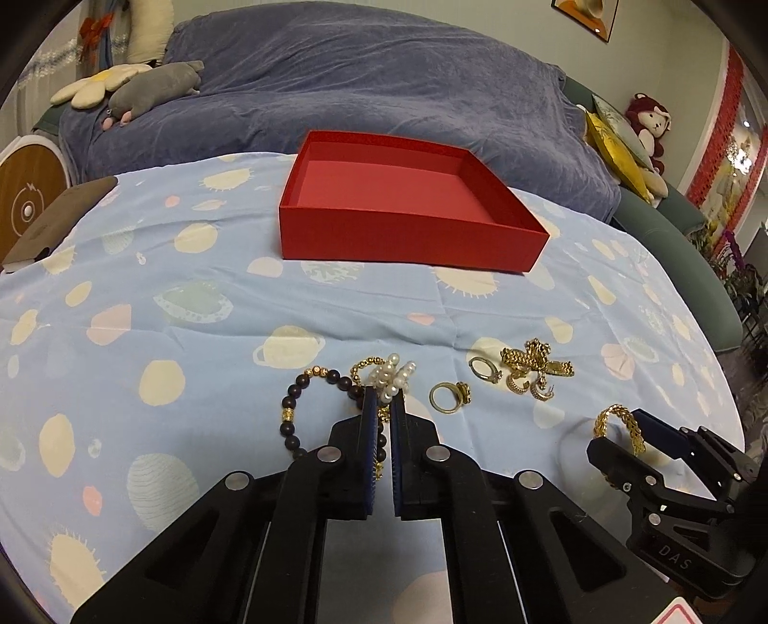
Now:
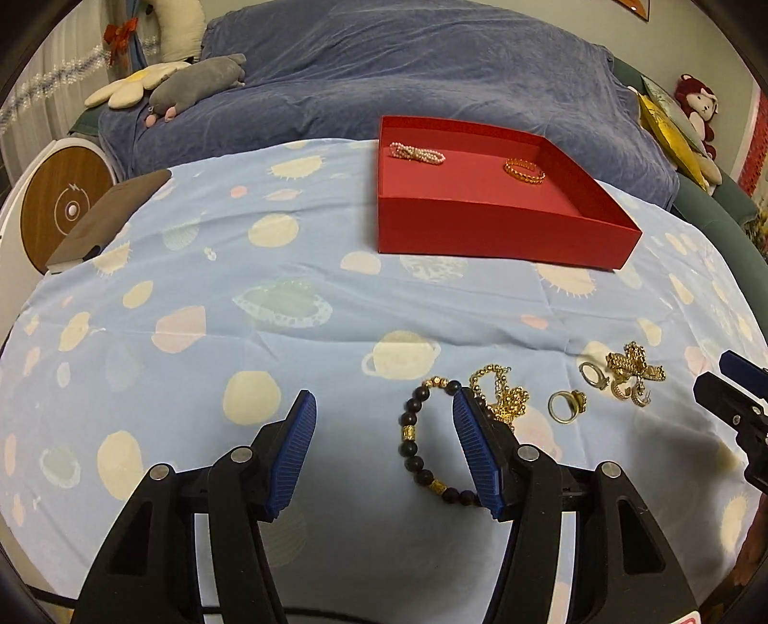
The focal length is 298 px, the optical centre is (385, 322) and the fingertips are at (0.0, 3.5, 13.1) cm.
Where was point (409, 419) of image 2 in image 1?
[288, 403]
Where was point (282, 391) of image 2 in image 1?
[186, 377]
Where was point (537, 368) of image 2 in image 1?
[421, 361]
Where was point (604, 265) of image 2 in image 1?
[511, 268]
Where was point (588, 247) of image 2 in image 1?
[494, 251]
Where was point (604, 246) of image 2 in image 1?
[511, 250]
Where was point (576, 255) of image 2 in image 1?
[482, 258]
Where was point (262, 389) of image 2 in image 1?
[171, 376]
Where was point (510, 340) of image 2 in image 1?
[392, 334]
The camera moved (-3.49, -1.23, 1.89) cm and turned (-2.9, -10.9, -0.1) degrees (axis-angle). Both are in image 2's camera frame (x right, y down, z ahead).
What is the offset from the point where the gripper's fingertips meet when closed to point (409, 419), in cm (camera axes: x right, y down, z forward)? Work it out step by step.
Same point in image 1: (288, 403)
Lens distortion: too large to triangulate
Estimated depth ≈ 14.4 cm
Right of the camera ≈ 1.2 cm
Down from the camera ≈ 4.9 cm
Offset = (right, down, depth) − fingertips = (1.2, 4.9, 14.4) − (0.0, 3.5, 13.1) = (1.2, 1.4, 1.3) cm
If I closed now, would that point be between the fingertips? maybe
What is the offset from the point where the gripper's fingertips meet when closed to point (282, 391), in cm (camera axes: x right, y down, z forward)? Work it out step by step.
Same point in image 1: (186, 377)
Lens distortion: too large to triangulate
Estimated depth ≈ 15.2 cm
Right of the camera ≈ -5.6 cm
Down from the camera ≈ 3.7 cm
Offset = (right, down, depth) − fingertips = (-5.6, 3.7, 15.2) − (0.0, 3.5, 13.1) = (-5.6, 0.2, 2.1) cm
If I closed now, would that point be between the fingertips? no
